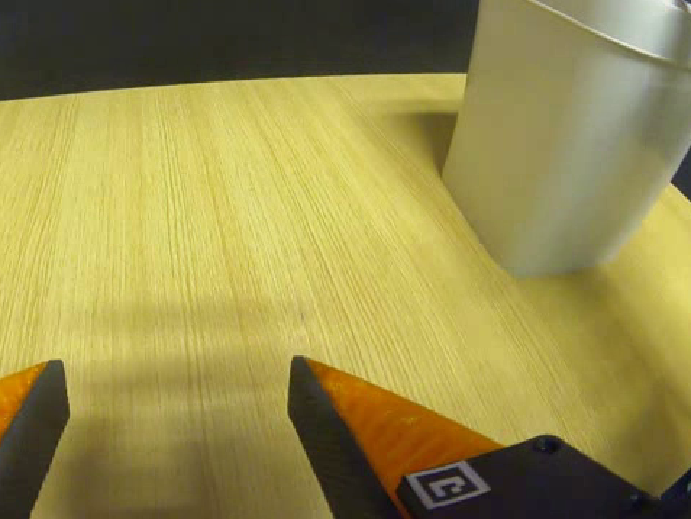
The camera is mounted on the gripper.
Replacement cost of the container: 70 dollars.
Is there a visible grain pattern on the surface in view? Yes, there is.
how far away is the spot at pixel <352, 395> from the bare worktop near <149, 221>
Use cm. The vector from the bare worktop near <149, 221> to the spot at pixel <352, 395> has a length of 23.6 cm.
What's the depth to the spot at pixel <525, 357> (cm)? The spot at pixel <525, 357> sits 29.3 cm from the camera.
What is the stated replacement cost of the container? The stated replacement cost is 70 dollars.
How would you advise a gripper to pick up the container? It should grasp the container gently by its rim and keep it upright while lifting.
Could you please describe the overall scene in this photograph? A light wooden surface with a visible grain fills most of the view, against a dark background. A silvery-grey container stands towards the right, and the black and orange fingers of a gripper appear along the lower edge.
